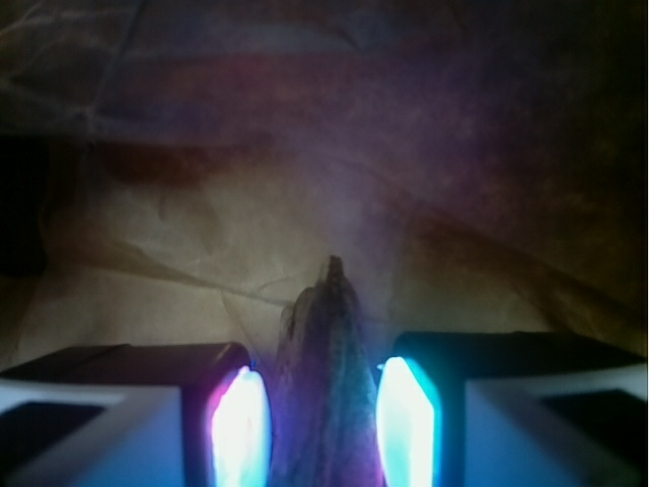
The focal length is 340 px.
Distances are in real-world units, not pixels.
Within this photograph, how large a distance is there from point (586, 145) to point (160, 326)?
106 millimetres

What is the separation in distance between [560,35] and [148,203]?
104 millimetres

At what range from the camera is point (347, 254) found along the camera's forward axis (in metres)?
0.07

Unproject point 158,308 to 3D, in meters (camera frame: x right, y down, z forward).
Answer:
(-0.032, 0.013, 0.070)

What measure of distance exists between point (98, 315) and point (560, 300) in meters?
0.10

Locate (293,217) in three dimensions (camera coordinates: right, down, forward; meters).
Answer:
(-0.003, -0.007, 0.073)

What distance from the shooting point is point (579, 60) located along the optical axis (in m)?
0.07

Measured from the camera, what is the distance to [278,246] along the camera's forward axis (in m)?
0.07

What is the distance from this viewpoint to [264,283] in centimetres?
7.3

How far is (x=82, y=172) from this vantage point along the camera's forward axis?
69 mm

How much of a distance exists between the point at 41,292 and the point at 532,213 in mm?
110

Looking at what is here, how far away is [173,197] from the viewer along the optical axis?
0.07m

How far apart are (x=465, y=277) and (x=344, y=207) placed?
0.03 m

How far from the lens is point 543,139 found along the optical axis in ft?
0.24

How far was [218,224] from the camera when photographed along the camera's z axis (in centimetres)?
7.2

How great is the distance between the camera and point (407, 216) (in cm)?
7.3

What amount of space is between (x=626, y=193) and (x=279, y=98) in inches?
3.37

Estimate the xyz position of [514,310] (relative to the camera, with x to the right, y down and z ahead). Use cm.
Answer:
(4.8, 1.4, 7.5)
